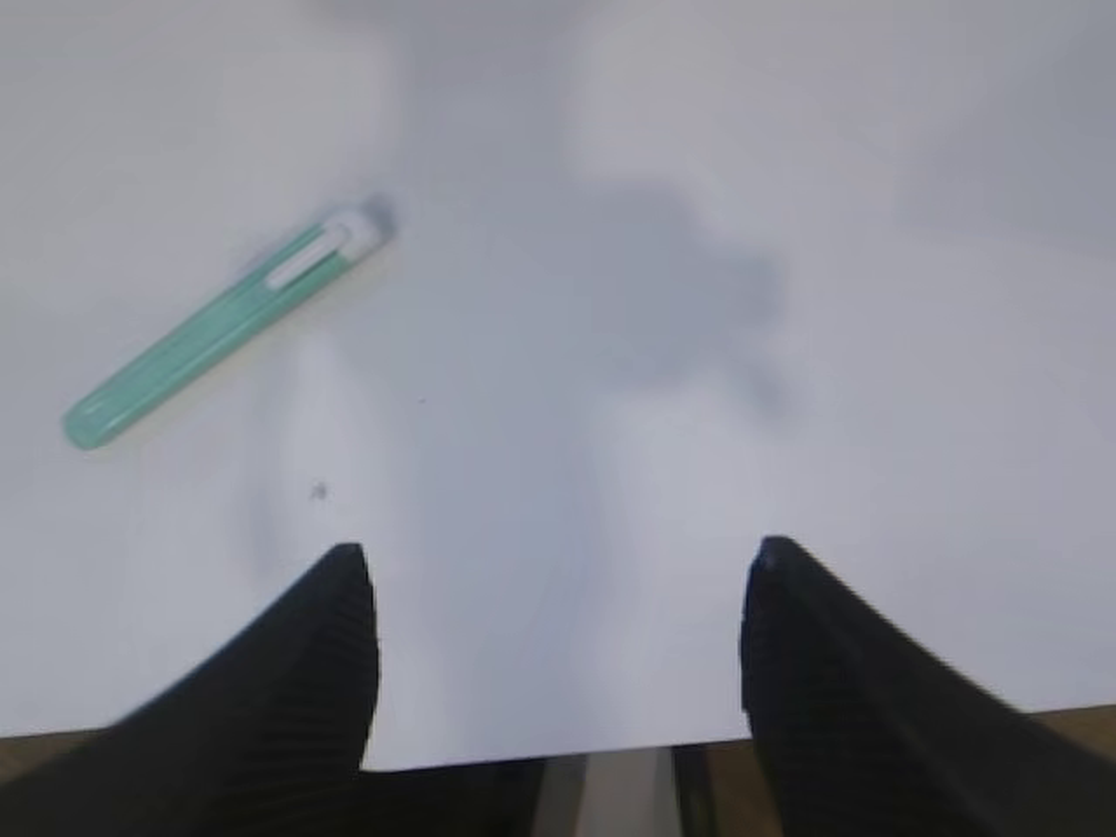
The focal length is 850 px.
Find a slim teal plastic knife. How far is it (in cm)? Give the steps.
Position in the image: (319, 253)
Edge pixels: (67, 435), (379, 212)
Apparent span = √((379 − 67)² + (435 − 212)²) = 384 px
Physical span ≈ 12.6 cm
Depth = focal length × physical span ÷ apparent span = 850 × 12.6 ÷ 384 = 27.9 cm
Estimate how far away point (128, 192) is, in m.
0.280
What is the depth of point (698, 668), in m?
0.269
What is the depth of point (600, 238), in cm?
26.3
